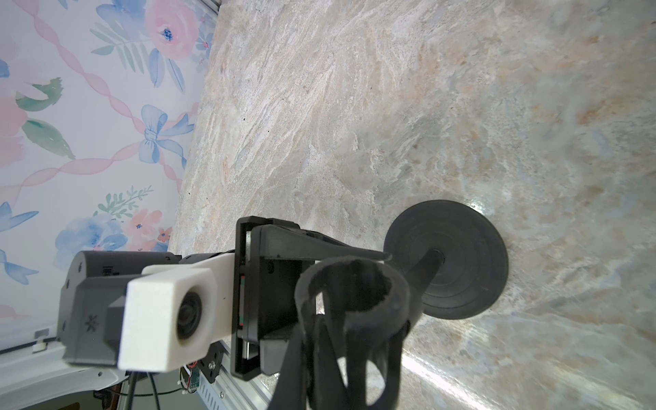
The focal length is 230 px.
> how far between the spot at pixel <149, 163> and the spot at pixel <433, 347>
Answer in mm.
744 millimetres
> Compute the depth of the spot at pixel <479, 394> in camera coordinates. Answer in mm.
216 millimetres
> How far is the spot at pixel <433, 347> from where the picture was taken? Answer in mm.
243 millimetres
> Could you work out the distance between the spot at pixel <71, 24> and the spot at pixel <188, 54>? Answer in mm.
235 millimetres
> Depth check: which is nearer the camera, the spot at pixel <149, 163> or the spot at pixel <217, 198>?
the spot at pixel <217, 198>
